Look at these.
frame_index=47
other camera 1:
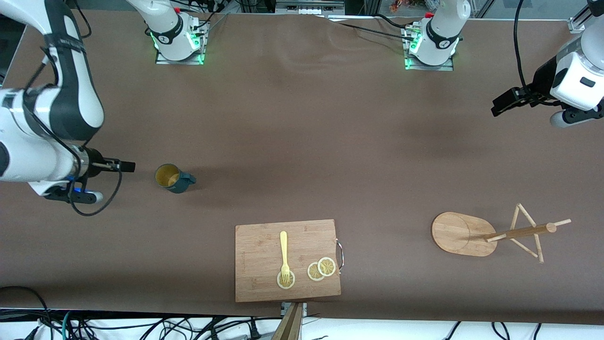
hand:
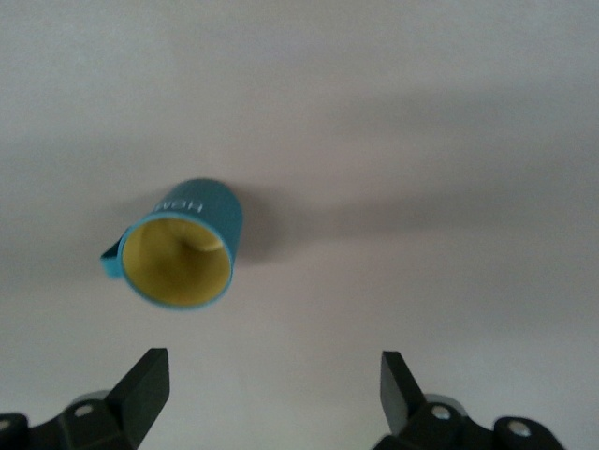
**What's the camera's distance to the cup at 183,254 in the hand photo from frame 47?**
Around 34.9 centimeters

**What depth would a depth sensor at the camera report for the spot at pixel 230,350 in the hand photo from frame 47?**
Around 41.6 centimeters

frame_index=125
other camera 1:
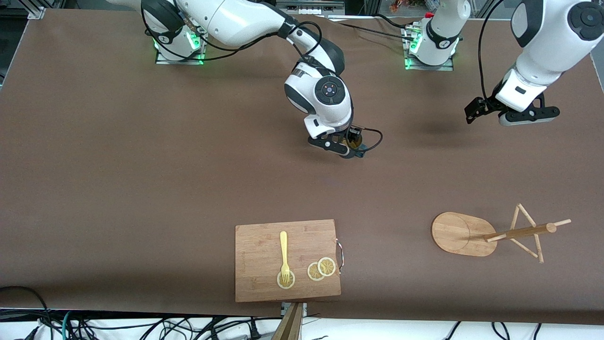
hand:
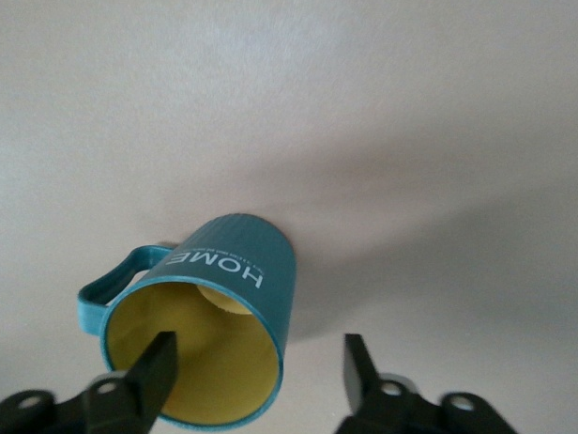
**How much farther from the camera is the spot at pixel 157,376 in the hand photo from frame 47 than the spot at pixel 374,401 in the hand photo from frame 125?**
3.5 centimeters

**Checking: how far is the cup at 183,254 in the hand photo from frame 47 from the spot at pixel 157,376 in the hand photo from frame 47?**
Around 21.9 centimeters

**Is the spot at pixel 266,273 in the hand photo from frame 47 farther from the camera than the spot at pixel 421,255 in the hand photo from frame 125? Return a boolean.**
True

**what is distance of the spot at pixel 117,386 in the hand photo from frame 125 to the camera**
Around 11.1 centimeters

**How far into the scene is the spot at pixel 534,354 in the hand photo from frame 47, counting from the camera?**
Around 44.0 centimeters

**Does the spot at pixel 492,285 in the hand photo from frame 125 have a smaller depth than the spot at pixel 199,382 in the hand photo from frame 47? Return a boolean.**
True

